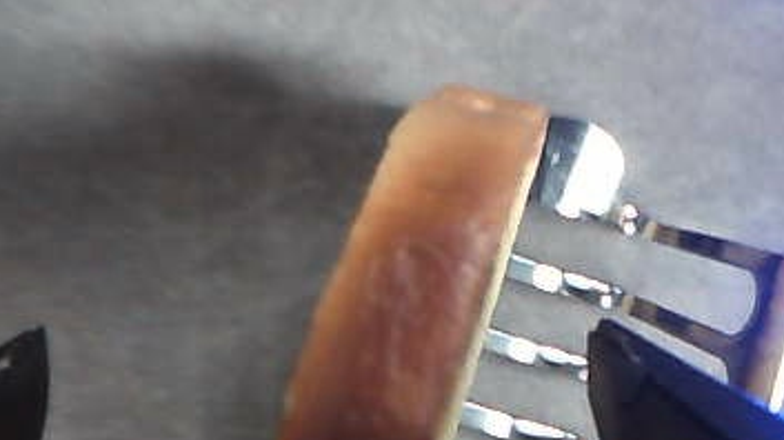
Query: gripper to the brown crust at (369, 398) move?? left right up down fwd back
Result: 6 millimeters to the right, then 9 millimeters down, then 12 millimeters forward
